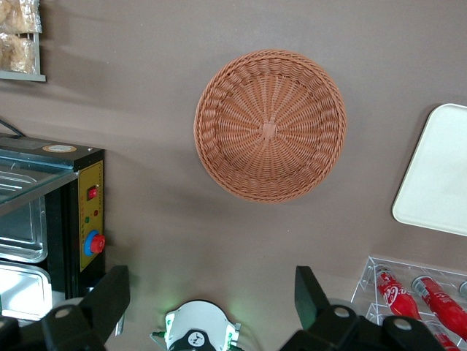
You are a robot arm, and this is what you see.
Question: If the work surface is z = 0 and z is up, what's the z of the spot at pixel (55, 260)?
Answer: 12.9cm

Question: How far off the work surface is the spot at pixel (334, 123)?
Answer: 4.1cm

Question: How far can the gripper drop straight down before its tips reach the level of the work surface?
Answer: 46.6cm

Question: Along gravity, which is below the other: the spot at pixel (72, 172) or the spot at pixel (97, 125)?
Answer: the spot at pixel (97, 125)

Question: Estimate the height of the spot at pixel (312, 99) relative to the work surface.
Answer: 1.5cm

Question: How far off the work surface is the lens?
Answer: 60.7cm

